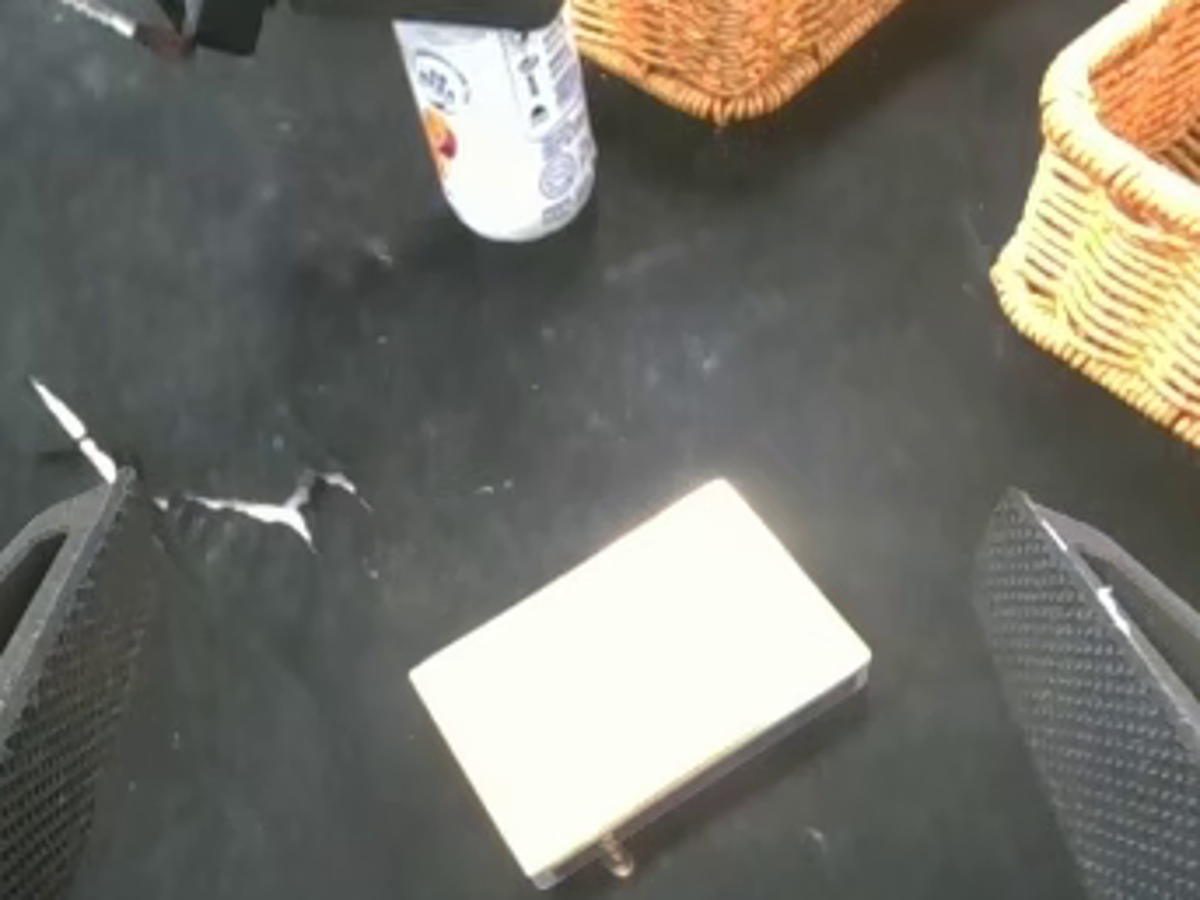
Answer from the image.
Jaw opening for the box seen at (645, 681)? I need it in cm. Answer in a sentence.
The box seen at (645, 681) is approximately 6.4 centimeters in width.

